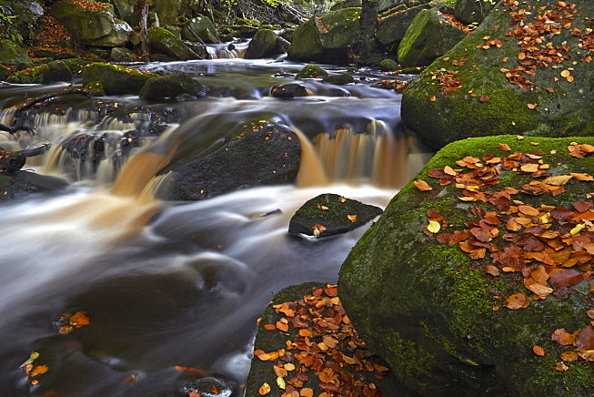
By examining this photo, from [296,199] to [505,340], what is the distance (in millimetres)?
4793

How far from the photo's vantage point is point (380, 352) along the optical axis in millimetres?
2709

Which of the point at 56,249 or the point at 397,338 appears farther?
the point at 56,249

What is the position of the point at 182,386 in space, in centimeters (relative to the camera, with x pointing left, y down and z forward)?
(86, 141, 310)

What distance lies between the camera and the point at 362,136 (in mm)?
8052

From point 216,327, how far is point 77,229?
10.4 feet

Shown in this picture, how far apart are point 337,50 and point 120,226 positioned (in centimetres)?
1240

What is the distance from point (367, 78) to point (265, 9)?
15373 millimetres

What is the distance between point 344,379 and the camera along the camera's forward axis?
9.50 feet

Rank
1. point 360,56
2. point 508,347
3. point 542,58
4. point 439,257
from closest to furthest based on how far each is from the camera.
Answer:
point 508,347 → point 439,257 → point 542,58 → point 360,56

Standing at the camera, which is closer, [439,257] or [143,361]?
[439,257]

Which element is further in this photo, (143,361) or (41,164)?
(41,164)

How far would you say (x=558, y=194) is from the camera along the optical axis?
278cm

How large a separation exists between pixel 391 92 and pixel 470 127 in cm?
455

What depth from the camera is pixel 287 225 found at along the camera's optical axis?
5.81 metres

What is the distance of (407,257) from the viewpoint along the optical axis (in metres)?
2.59

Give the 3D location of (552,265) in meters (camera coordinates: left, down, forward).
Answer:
(-1.28, 0.34, 2.33)

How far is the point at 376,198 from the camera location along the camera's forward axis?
687 centimetres

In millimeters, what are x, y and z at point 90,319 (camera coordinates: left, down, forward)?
(1939, 1133, 3787)

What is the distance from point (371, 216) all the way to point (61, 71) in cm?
1015

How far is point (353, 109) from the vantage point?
902 centimetres

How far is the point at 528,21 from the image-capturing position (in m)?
7.19

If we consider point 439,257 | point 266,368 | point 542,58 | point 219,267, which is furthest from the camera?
point 542,58
